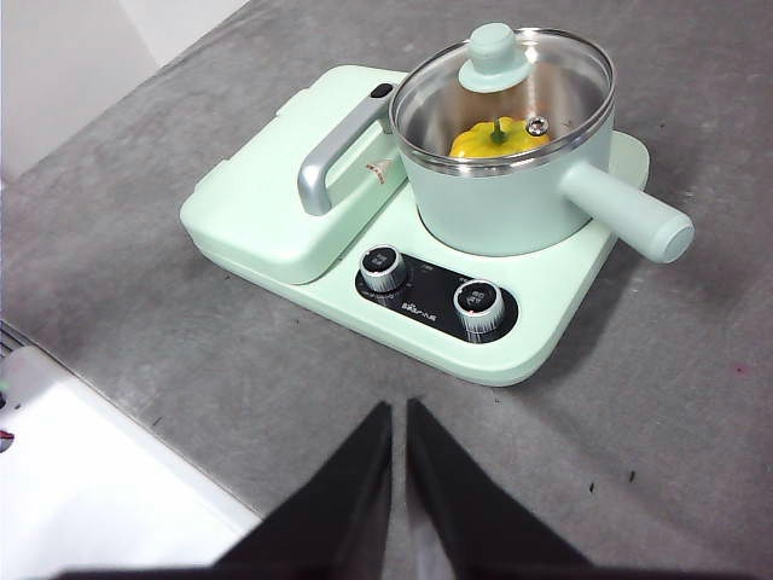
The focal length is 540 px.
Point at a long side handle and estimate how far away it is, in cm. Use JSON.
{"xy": [627, 218], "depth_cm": 32.6}
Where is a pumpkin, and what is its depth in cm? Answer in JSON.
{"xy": [498, 139], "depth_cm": 39.8}
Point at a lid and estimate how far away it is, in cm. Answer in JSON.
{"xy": [505, 99], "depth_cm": 38.1}
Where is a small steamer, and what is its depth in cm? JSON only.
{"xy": [513, 192], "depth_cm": 35.9}
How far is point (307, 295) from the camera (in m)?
0.436
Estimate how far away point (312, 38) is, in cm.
84.8
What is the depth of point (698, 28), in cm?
61.6
